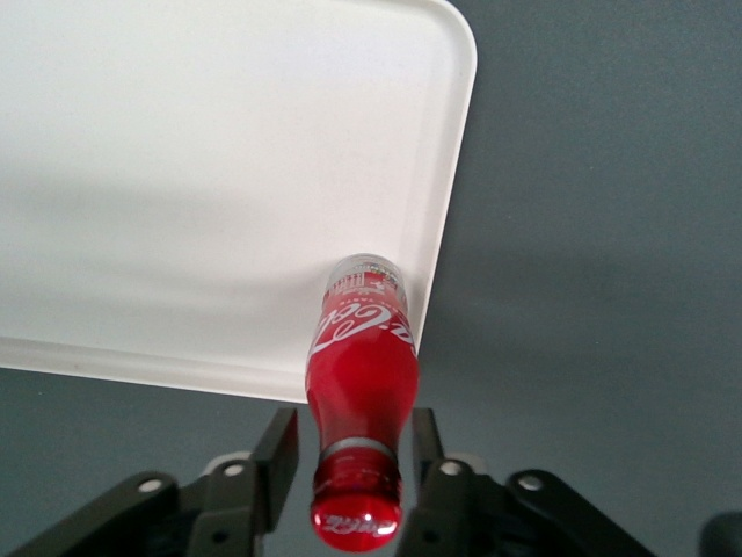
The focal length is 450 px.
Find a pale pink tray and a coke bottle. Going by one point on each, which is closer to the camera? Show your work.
Pale pink tray: at (174, 175), depth ≈ 27.6 cm
Coke bottle: at (361, 384), depth ≈ 16.9 cm
Compare the depths: 16.9 < 27.6
Closer to the camera: coke bottle
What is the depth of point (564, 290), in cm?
31.4
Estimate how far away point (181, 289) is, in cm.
30.1
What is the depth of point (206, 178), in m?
0.28
